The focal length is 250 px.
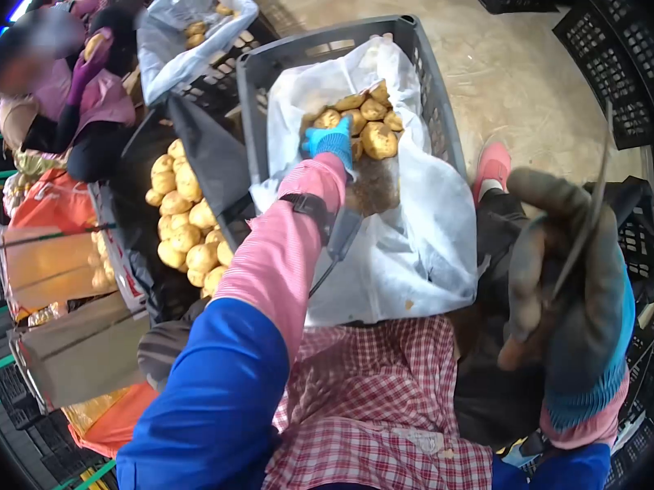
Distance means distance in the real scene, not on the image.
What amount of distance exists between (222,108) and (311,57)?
1.203ft

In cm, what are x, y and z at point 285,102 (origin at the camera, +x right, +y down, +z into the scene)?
(-7.7, -26.5, 41.0)

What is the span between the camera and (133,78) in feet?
2.471

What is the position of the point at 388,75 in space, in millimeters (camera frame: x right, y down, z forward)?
(98, -265, 320)

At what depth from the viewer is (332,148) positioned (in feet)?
1.271

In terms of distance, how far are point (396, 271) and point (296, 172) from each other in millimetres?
211

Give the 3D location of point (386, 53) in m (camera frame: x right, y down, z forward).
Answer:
(0.101, -0.322, 0.325)

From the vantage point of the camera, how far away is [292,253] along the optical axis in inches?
10.44

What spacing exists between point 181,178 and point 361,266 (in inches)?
17.19

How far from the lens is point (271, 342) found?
19.8 centimetres

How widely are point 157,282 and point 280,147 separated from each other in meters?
0.463

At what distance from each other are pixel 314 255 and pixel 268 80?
370 millimetres

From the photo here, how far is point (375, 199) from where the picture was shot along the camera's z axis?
596 mm

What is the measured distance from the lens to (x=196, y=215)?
55.8cm

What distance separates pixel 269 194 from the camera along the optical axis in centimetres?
37.9

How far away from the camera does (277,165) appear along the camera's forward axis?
1.356 feet

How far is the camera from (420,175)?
0.361 metres
